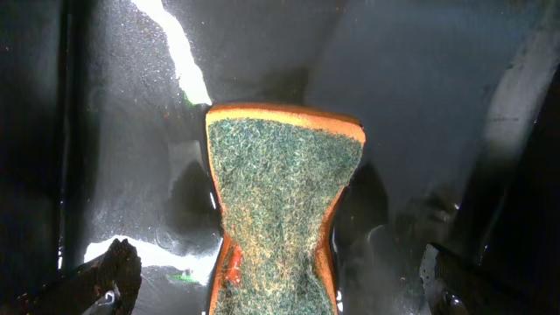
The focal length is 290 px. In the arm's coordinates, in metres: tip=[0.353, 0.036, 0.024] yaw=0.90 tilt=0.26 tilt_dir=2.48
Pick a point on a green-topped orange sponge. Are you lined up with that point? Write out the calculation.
Green-topped orange sponge: at (284, 201)
Spot straight below the gripper: (278, 254)
Error right in the picture ~ 0.002 m
Error up in the picture ~ 0.018 m
Picture right, in the arm's axes = (cos(yaw), sin(yaw)) = (cos(0.90), sin(0.90)) = (0.622, 0.783)
Picture up, in the arm's axes = (-sin(yaw), cos(yaw)) = (-0.783, 0.622)
Move = error right * picture right + error up * picture up = 0.002 * (0.622, 0.783) + 0.018 * (-0.783, 0.622) = (-0.013, 0.013) m
New position = tip + move = (0.353, 0.036) + (-0.013, 0.013) = (0.340, 0.049) m
Distance to move = sqrt((-0.013)**2 + 0.013**2) = 0.018 m
Lined up (within 0.02 m)? 0.018 < 0.02, so yes
